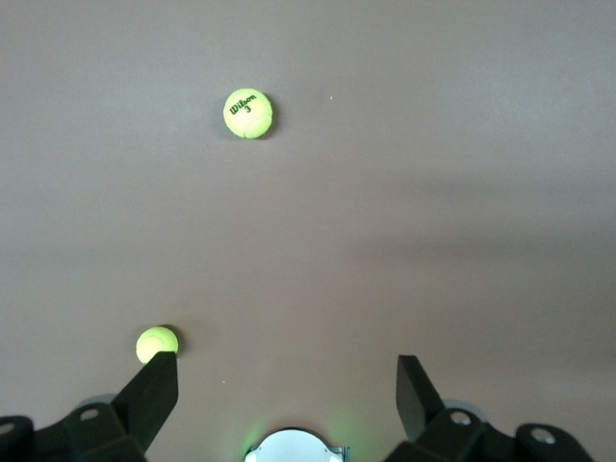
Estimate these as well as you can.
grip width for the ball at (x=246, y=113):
2.6 inches.
